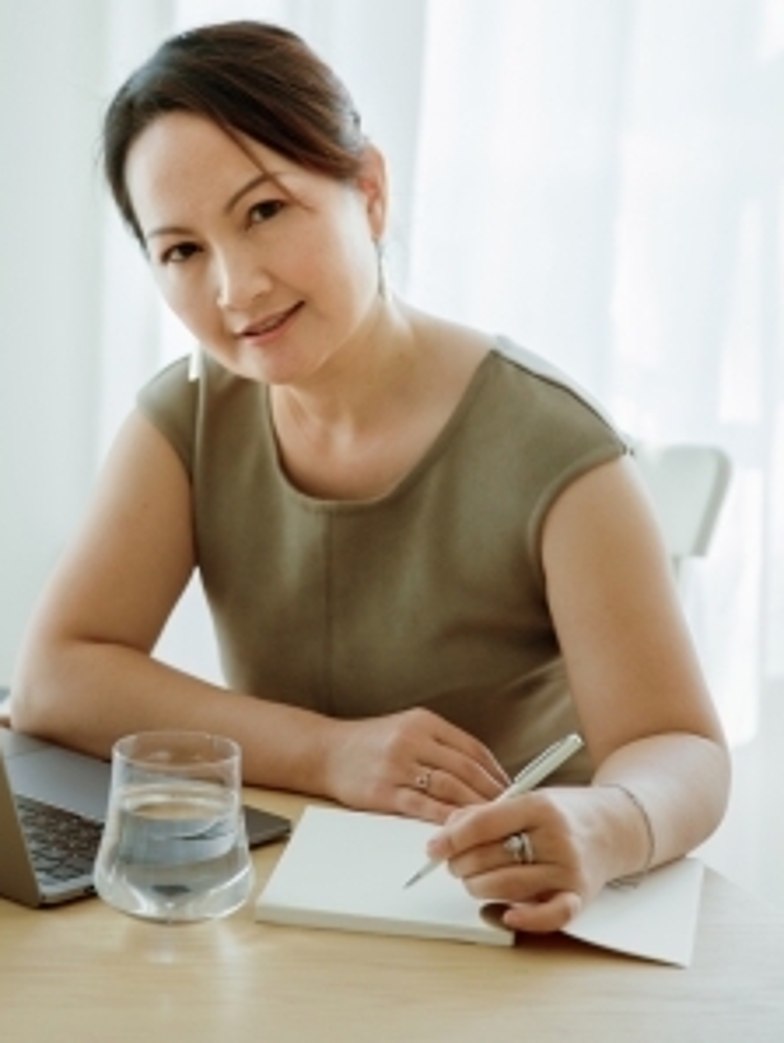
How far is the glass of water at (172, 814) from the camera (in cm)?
121.6
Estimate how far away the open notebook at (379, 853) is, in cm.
124.5
